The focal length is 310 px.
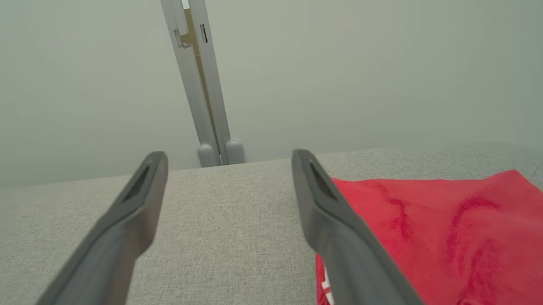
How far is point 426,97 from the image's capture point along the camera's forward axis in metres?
0.689

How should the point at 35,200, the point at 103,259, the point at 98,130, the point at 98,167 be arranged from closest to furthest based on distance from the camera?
the point at 103,259 → the point at 35,200 → the point at 98,130 → the point at 98,167

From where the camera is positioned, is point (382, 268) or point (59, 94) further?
point (59, 94)

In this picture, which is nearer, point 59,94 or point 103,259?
point 103,259

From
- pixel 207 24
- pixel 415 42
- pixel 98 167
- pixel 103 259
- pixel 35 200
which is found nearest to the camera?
pixel 103 259

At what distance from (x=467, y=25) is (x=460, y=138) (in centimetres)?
24.5

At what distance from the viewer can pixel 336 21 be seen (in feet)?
1.939

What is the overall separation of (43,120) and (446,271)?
78.8 cm

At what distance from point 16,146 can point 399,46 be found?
893 mm

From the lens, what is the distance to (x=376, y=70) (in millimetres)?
648

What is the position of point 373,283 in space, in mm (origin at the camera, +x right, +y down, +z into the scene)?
(21, 27, 71)

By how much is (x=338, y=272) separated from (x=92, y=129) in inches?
29.26

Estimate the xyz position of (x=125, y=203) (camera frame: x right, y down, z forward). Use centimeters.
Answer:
(-4.0, 1.4, 8.1)

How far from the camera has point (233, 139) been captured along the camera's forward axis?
0.720 meters

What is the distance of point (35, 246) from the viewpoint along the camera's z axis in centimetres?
31.2

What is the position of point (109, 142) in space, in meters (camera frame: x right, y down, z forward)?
(-0.386, -0.021, 0.701)

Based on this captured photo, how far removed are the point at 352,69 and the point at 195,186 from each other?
41.2cm

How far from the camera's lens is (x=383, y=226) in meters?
0.272

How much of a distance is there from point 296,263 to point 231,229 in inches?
2.90

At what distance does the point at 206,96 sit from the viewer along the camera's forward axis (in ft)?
2.161

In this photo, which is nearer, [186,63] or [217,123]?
[186,63]

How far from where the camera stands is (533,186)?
32.1 cm

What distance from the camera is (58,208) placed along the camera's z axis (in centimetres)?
36.9
